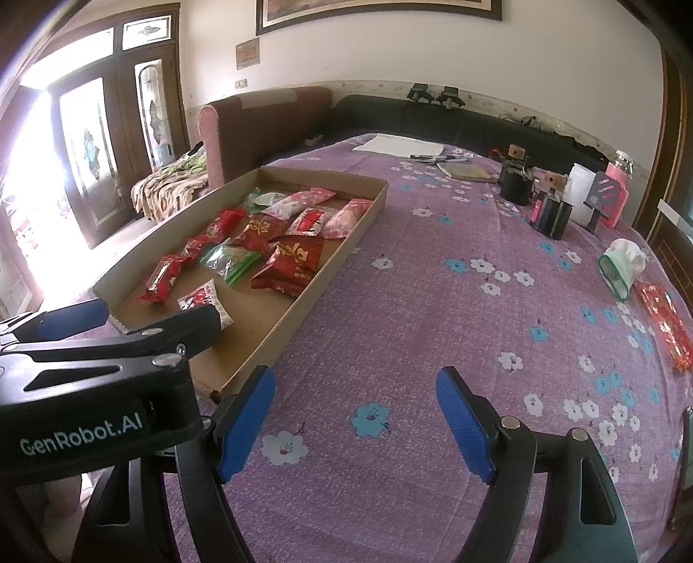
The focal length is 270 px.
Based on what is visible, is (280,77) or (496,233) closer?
(496,233)

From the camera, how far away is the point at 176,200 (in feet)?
4.833

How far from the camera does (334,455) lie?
0.128 m

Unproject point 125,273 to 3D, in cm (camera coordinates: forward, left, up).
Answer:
(20.0, 23.5, 2.6)

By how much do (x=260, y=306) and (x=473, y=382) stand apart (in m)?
0.167

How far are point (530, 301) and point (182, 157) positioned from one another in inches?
120.77

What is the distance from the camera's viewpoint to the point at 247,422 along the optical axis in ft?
0.252

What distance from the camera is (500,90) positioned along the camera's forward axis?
41.24 inches

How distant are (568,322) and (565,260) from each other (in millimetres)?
128

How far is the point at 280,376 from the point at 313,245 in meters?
0.121

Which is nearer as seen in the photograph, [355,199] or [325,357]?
[325,357]

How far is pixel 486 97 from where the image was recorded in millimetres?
1123

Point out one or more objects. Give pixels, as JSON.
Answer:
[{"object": "red patterned wrapper", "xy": [667, 325]}, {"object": "pink bottle", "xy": [621, 201]}]

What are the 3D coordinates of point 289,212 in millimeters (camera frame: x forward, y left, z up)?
(286, 73, 97)

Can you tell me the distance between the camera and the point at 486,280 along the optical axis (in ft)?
0.772

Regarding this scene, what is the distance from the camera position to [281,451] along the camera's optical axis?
0.127 metres

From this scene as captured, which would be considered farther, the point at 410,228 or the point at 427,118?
the point at 427,118

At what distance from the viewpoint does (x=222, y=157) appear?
3.618 ft
